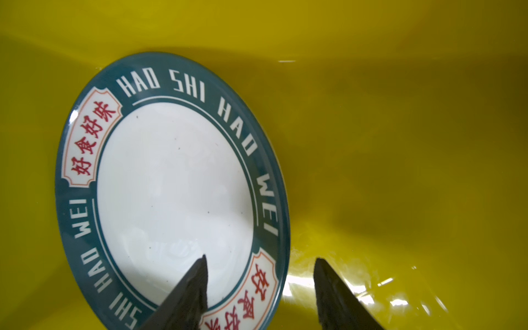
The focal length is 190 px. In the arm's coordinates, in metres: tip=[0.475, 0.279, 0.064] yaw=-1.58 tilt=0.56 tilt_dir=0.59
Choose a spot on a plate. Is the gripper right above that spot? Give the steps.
Plate: pixel (169, 184)
Spot straight below the gripper: (263, 256)
Offset right in the picture: about -0.080 m
Offset up in the picture: about 0.033 m
Picture right, in the arm's axes = (cos(yaw), sin(yaw)) = (cos(-1.58), sin(-1.58)) = (-0.009, -1.000)
Picture up, in the arm's axes = (-sin(yaw), cos(yaw)) = (1.000, -0.009)
Move = offset right * picture right + offset up * picture up = -0.080 * (-0.009, -1.000) + 0.033 * (1.000, -0.009) = (0.034, 0.080) m
Goal = tip + move = (0.475, 0.279) + (0.034, 0.080) = (0.509, 0.359) m
Distance to move = sqrt(0.034^2 + 0.080^2) = 0.087 m
Lined up (within 0.02 m)? 0.087 >= 0.02, so no
